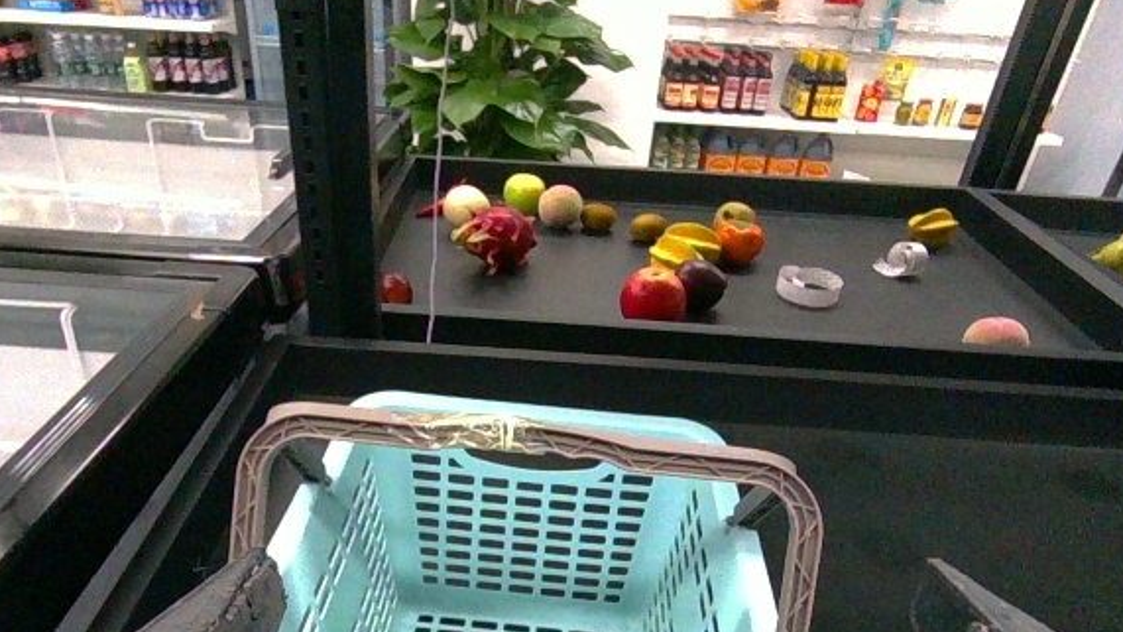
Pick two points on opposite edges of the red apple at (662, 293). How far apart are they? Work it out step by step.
Physical size ≈ 9.3 cm
Opposite edges: (622, 293), (685, 293)
Size in pixels = 685 - 622 = 63 px
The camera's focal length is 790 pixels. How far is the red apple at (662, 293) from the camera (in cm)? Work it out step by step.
Distance from the camera = focal length · physical size / size in pixels = 790 · 9.3 / 63 = 116.6 cm
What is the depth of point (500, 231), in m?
1.304
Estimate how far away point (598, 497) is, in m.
0.652
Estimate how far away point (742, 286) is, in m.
1.361
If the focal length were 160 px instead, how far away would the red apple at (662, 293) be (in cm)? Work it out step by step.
Distance from the camera = focal length · physical size / size in pixels = 160 · 9.3 / 63 = 23.6 cm
